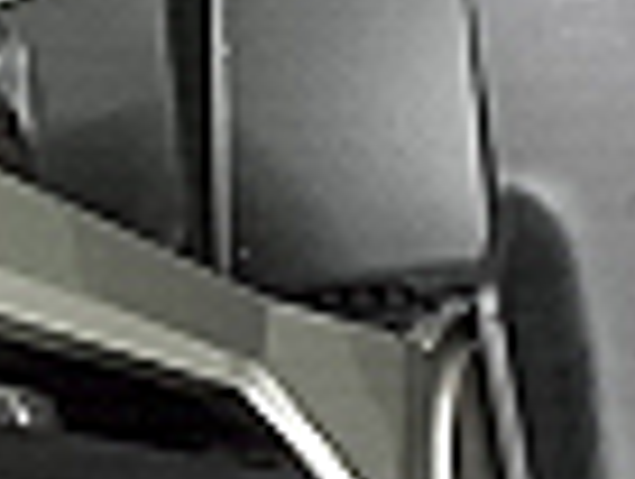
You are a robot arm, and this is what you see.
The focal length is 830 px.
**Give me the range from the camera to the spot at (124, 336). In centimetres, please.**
24.1 cm

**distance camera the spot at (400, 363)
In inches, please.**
12.6 in

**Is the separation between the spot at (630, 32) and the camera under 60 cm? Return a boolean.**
true

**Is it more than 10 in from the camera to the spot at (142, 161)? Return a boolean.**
true

